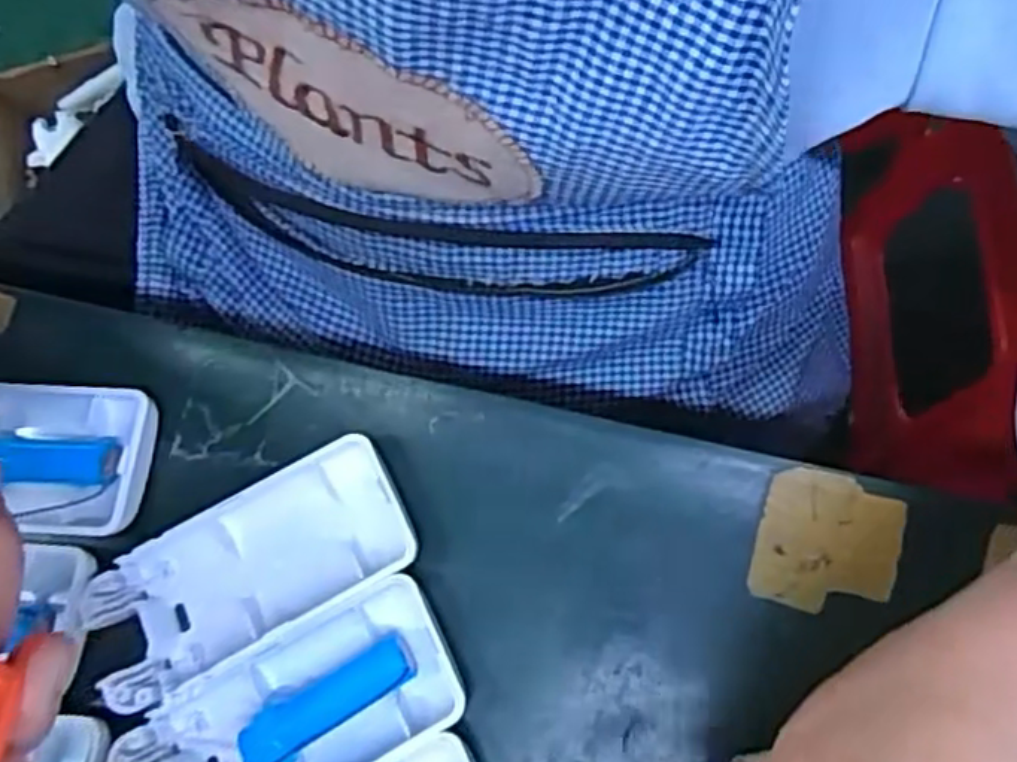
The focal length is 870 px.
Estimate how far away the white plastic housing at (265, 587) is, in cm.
26.1
